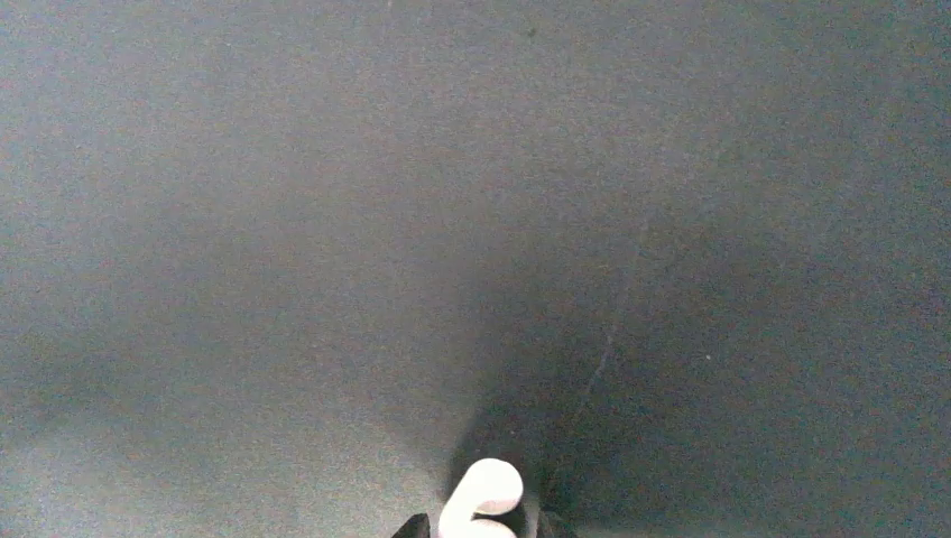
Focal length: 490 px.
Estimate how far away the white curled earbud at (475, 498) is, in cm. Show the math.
Real size ≈ 1.7 cm
Edges: (450, 498), (520, 498)
Apparent size = 520 − 450 = 70 px
Distance from the camera = focal length × real size / apparent size = 490 × 1.7 / 70 = 11.9 cm
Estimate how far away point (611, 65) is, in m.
0.110
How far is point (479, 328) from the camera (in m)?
0.118
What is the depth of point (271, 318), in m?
0.136
